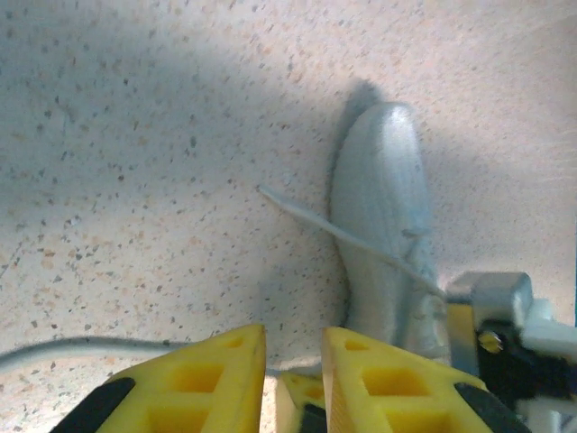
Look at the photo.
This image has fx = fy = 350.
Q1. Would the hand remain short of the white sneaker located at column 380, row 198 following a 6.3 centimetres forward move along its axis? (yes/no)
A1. yes

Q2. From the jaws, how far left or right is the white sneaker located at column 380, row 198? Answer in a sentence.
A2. Relative to the jaws, the side-to-side position of the white sneaker located at column 380, row 198 is 5.5 centimetres to the right.

